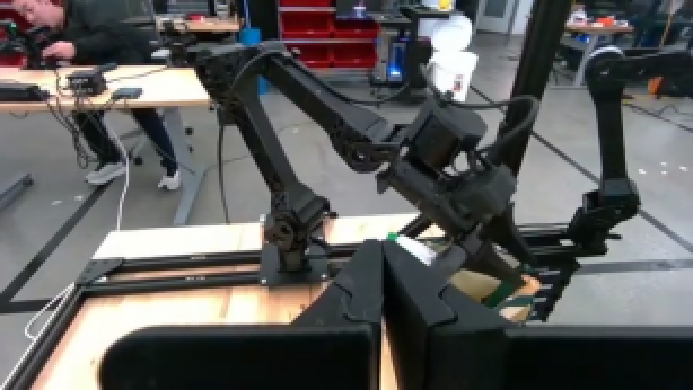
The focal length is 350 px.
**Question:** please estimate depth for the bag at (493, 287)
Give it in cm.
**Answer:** about 45 centimetres

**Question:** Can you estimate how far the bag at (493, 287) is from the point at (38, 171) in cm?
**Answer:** about 331 centimetres

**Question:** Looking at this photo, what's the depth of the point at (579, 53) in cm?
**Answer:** about 466 centimetres

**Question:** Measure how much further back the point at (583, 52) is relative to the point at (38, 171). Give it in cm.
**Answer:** about 202 centimetres

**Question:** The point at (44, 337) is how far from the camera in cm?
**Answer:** about 53 centimetres

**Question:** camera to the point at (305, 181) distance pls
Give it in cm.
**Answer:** about 257 centimetres

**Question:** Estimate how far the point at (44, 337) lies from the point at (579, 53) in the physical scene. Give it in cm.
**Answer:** about 586 centimetres

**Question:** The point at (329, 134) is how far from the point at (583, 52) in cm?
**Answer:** about 552 centimetres

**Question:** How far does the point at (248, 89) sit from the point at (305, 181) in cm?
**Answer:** about 206 centimetres

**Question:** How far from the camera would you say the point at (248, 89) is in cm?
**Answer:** about 52 centimetres

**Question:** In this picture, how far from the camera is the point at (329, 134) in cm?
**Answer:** about 46 centimetres

